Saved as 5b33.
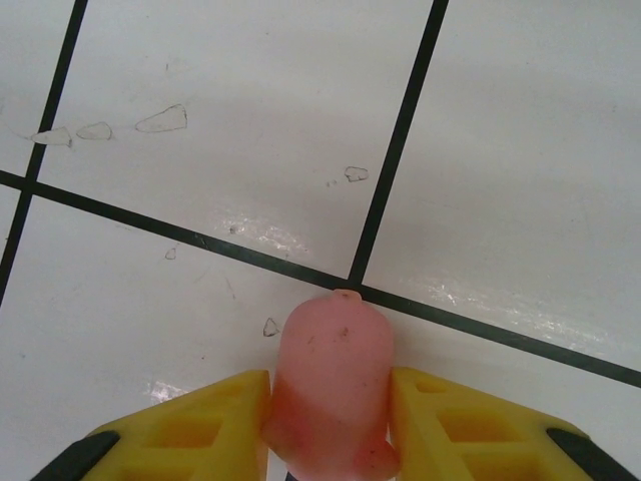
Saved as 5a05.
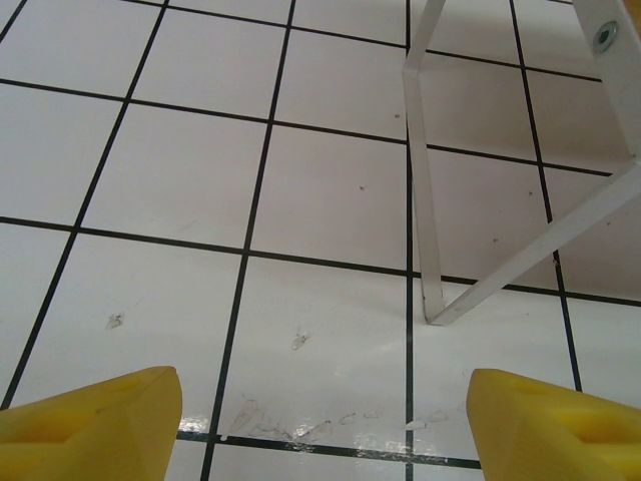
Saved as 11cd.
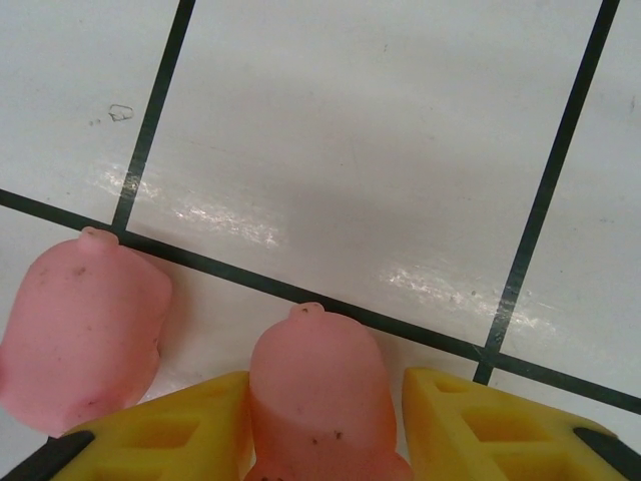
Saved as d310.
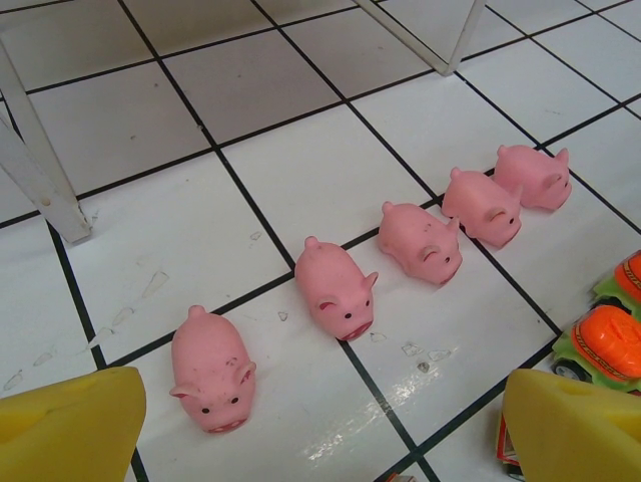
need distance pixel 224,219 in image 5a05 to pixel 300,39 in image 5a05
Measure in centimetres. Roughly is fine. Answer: about 17 centimeters
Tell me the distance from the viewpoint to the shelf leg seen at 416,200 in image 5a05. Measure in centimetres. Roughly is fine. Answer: about 26 centimeters
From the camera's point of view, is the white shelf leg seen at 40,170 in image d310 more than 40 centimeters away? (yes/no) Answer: no
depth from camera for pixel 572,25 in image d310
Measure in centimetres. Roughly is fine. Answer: about 37 centimeters
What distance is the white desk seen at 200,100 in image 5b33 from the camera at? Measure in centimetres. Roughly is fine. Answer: about 11 centimeters
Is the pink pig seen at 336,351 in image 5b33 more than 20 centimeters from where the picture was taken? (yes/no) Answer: no
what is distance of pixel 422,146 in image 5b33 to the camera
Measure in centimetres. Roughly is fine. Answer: about 11 centimeters
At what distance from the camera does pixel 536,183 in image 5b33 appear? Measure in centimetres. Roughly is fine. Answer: about 10 centimeters
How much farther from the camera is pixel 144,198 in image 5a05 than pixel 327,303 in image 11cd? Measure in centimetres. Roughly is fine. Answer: 14 centimeters
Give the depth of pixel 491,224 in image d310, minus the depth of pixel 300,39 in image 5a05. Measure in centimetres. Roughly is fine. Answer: -10 centimeters
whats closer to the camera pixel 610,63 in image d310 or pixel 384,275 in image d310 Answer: pixel 384,275 in image d310
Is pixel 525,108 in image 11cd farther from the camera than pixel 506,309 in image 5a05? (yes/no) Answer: no
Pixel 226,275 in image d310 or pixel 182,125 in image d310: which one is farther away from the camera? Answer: pixel 182,125 in image d310
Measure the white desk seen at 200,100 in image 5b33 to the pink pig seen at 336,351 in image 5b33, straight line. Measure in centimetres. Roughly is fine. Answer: about 8 centimeters
